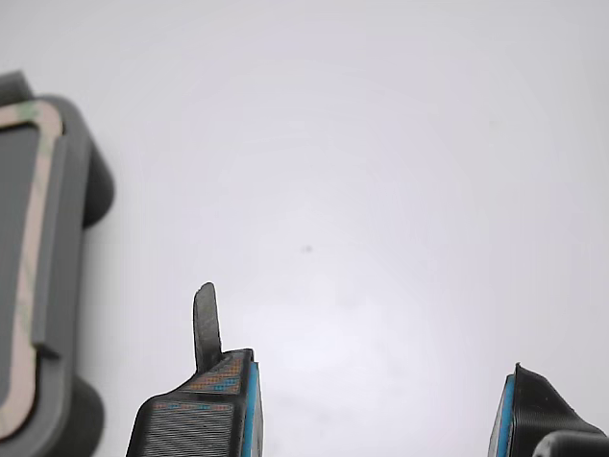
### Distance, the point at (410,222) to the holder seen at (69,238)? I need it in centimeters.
15.9 centimeters

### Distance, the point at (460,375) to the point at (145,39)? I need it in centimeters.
26.6 centimeters

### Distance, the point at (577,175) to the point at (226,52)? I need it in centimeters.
20.9 centimeters

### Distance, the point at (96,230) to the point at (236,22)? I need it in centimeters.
15.3 centimeters

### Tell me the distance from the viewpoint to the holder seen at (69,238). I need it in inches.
10.1 inches

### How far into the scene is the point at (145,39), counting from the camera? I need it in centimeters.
38.0 centimeters

